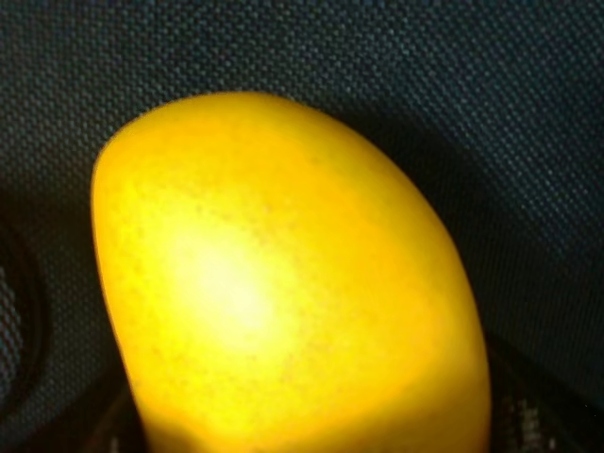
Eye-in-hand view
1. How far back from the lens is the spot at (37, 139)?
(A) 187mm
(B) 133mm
(B) 133mm
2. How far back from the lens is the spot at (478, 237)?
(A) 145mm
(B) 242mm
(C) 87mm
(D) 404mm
(A) 145mm
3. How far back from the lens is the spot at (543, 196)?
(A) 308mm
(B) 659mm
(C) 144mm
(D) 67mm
(C) 144mm
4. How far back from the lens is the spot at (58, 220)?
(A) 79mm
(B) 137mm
(B) 137mm
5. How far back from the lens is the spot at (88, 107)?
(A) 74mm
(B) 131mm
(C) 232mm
(B) 131mm
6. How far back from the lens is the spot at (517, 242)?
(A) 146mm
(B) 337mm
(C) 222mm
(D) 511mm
(A) 146mm
